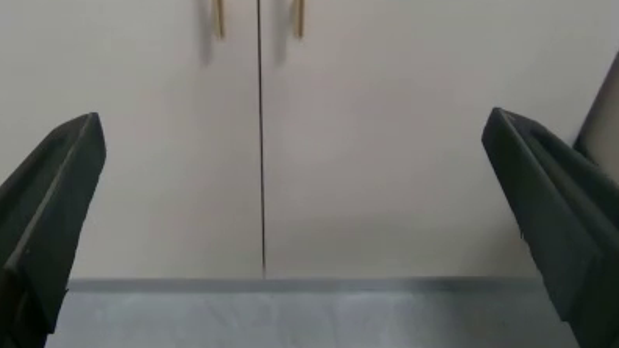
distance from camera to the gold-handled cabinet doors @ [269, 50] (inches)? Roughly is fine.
22 inches

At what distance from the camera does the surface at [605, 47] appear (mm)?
599 millimeters

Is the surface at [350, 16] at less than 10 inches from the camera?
nope

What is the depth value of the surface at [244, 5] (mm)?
526 millimeters

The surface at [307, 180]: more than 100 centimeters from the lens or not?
nope

